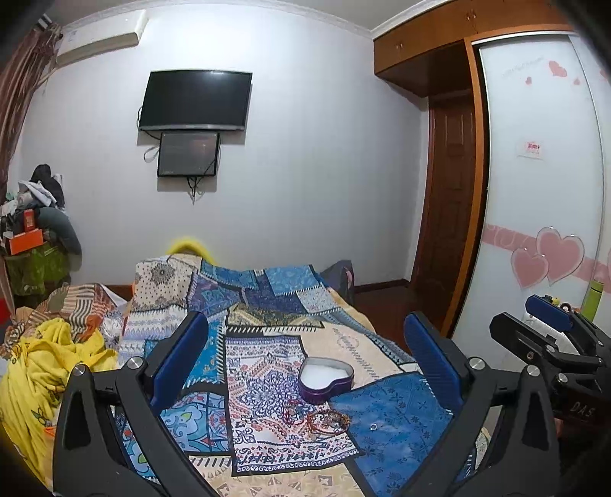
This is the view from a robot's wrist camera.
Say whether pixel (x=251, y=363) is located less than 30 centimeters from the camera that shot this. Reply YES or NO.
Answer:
NO
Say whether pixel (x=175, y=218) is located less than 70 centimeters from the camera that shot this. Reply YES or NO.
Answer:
NO
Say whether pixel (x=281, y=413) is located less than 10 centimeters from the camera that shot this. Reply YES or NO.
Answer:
NO
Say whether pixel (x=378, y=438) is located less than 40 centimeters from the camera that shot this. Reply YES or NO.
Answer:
YES
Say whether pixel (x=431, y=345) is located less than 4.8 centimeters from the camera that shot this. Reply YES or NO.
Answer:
NO
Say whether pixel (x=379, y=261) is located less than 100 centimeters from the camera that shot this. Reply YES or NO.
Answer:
NO
